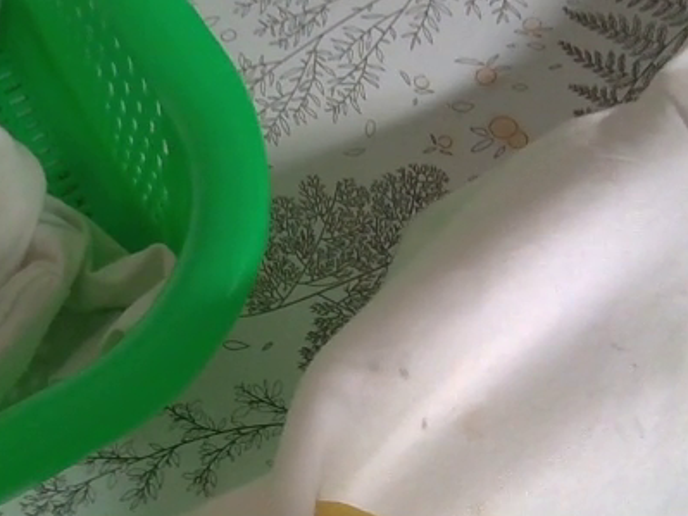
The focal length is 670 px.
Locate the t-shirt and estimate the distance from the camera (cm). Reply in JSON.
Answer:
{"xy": [561, 323], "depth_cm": 14.1}

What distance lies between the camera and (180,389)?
13.9 cm

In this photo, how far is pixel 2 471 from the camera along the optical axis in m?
0.126

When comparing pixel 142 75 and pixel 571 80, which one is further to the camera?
pixel 571 80

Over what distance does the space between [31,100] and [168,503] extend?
0.160m

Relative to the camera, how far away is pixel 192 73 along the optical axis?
160mm

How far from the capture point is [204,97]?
0.520 ft

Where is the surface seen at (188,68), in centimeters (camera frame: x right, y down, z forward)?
(-3.7, -4.5, 16.0)

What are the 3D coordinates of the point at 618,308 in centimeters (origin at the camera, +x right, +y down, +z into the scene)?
(6.0, 1.1, 15.1)

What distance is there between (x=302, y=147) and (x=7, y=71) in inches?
4.73

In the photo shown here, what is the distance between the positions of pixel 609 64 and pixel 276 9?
14.0 cm

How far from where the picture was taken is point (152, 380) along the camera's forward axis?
13.5 centimetres

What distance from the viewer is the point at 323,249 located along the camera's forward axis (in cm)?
24.9

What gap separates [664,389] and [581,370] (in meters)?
0.026

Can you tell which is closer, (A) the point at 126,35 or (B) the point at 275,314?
(A) the point at 126,35

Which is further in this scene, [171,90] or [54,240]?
[54,240]

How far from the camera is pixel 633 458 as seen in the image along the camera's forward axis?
0.151m

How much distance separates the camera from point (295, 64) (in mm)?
278
